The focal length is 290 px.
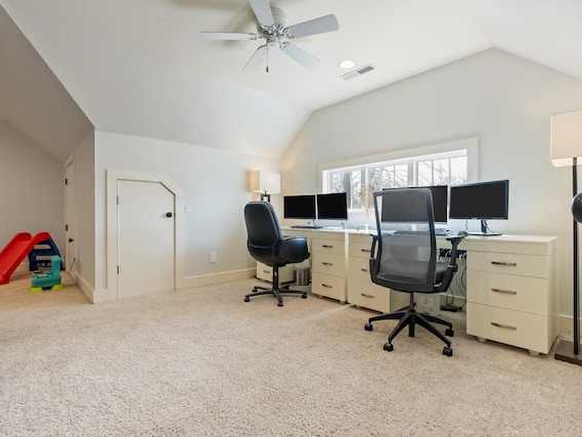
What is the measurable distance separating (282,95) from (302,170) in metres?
1.19

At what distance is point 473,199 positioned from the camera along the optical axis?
2533 mm

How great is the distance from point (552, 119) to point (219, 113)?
3.36 metres

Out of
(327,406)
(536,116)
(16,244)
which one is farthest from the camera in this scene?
(16,244)

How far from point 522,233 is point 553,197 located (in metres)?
0.38

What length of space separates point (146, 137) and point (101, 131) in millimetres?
468

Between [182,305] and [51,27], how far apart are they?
8.99 feet

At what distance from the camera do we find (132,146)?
352 centimetres

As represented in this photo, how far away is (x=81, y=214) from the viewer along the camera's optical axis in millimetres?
3983

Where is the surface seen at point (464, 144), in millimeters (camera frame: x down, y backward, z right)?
(-738, -2892, 1746)

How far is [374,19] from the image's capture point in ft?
7.78

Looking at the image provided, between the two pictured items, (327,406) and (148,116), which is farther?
(148,116)

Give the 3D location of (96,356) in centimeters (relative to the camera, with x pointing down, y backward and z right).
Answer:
(95, -201, -133)

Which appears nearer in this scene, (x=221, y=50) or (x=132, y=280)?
(x=221, y=50)

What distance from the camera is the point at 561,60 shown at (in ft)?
7.21

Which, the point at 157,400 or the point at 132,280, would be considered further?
the point at 132,280

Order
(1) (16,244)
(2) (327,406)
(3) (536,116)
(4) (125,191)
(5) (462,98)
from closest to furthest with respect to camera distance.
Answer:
(2) (327,406)
(3) (536,116)
(5) (462,98)
(4) (125,191)
(1) (16,244)

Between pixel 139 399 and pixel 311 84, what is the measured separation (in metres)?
3.44

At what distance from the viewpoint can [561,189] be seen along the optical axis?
238cm

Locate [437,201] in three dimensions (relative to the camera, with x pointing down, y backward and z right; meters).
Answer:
(-0.17, -2.80, 1.42)

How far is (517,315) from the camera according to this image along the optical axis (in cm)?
204

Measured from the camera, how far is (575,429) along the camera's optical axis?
1.29 meters

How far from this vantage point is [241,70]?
3231 millimetres
